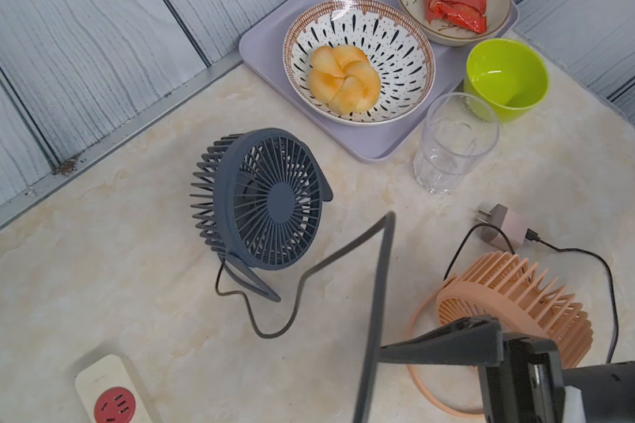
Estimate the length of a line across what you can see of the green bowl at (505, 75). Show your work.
Real size ≈ 11.3 cm
Edge pixels: (473, 48), (539, 103)
Size in pixels = √((539 - 473)² + (103 - 48)²) = 86 px
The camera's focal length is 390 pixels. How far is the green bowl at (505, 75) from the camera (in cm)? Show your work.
Depth = focal length · real size / size in pixels = 390 · 11.3 / 86 = 51.2 cm
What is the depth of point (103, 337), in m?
0.41
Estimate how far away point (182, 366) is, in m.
0.41
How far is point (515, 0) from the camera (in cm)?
62.4
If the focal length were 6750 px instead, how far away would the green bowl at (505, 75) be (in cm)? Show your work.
Depth = focal length · real size / size in pixels = 6750 · 11.3 / 86 = 886.9 cm
